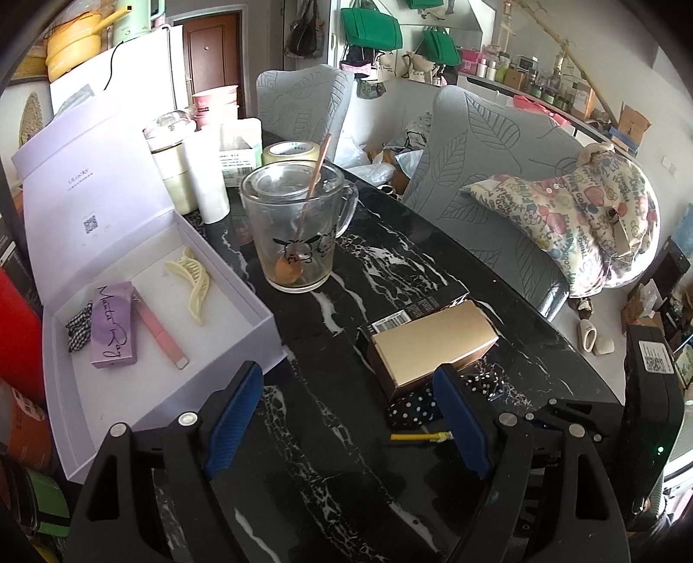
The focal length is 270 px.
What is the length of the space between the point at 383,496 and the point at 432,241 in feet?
0.97

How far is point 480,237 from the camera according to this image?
0.44 m

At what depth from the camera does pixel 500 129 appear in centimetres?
37.3

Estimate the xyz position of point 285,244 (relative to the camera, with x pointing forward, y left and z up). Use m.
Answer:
(0.205, 0.047, 0.039)

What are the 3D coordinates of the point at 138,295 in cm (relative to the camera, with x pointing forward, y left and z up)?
(23.0, 22.8, -0.2)

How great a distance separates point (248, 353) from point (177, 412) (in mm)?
69

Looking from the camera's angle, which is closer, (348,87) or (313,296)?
(313,296)

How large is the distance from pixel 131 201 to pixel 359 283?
0.969 feet

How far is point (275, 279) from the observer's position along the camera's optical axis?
0.804 feet

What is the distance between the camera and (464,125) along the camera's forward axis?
0.41m

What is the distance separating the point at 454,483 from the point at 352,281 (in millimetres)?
215

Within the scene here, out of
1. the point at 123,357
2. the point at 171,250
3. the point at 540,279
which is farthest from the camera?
the point at 540,279

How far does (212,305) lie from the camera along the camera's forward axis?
0.24 metres

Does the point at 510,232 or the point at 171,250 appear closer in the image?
the point at 171,250

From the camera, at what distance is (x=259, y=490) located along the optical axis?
5.65 inches

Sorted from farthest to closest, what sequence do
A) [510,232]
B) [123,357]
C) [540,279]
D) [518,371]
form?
[510,232] > [540,279] > [518,371] > [123,357]

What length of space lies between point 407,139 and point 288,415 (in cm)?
200.0

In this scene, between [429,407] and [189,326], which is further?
[189,326]

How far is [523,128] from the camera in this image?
0.35m

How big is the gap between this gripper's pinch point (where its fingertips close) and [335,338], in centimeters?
10.2

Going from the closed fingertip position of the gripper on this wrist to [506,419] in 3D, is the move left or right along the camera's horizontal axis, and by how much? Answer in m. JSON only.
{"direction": "right", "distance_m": 0.052}

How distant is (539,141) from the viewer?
0.33 metres

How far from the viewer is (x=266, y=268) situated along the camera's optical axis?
243 mm

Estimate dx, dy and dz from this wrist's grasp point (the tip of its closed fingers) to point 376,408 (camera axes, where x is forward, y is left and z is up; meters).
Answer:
(0.062, -0.025, -0.054)

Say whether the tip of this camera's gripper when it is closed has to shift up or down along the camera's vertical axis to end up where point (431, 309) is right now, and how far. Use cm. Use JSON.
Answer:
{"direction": "up", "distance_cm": 2.1}

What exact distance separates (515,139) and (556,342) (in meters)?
0.38

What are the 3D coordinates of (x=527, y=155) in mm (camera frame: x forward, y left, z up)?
(352, -332, 253)
